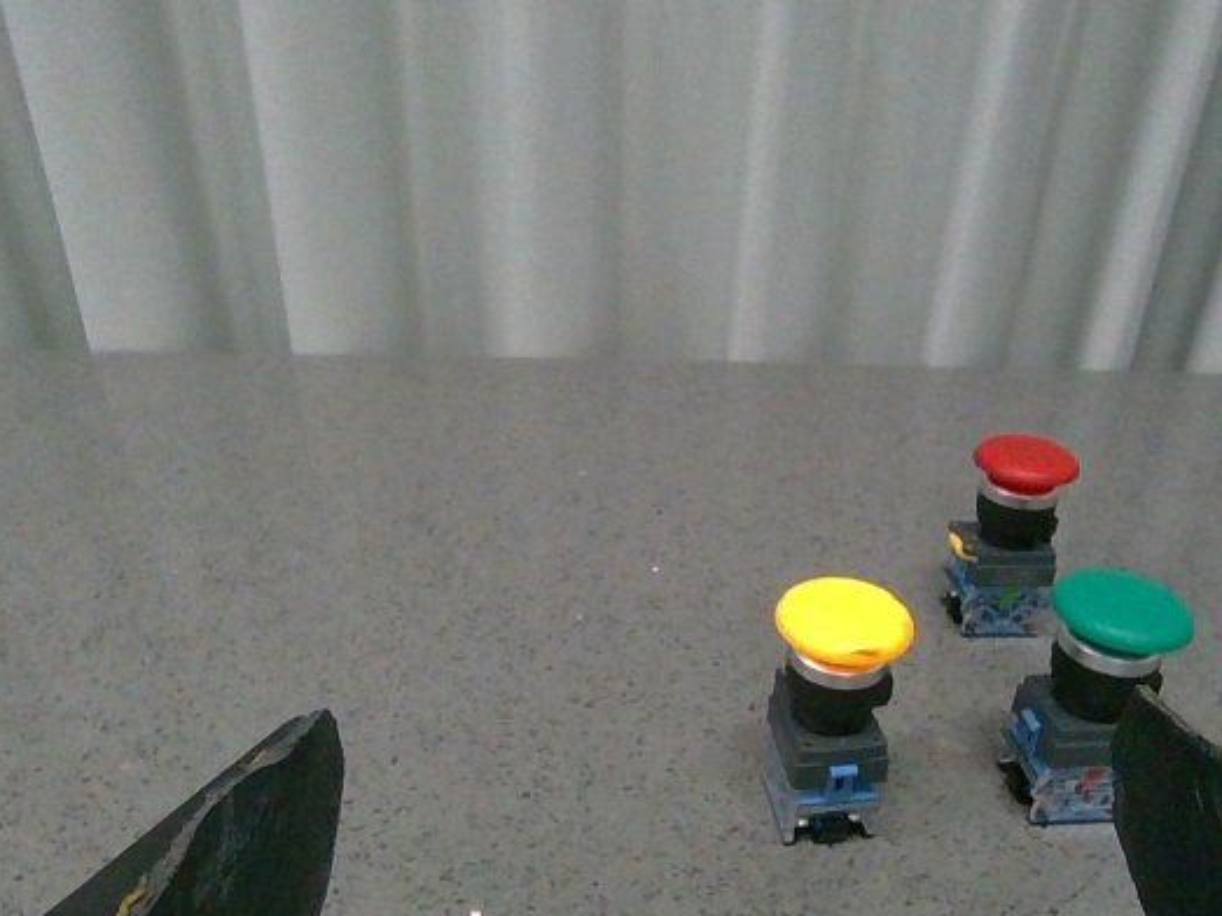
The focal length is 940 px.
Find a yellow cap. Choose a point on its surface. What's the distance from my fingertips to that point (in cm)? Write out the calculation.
Where the fingertips would meet: at (707, 733), depth ≈ 10.2 cm
Yellow cap: at (842, 622), depth ≈ 25.9 cm
Ahead = object depth − fingertip depth = 25.9 − 10.2 = 15.7 cm
Right of the fingertips ≈ 5.1 cm
Down from the fingertips ≈ 0.2 cm
Distance = √(ahead² + right² + down²) = √(15.7² + 5.1² + 0.2²) = 16.5 cm
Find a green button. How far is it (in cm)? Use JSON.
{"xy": [1127, 615], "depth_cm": 26.0}
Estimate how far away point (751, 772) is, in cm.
31.2
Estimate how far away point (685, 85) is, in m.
0.605
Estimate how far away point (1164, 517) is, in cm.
47.6
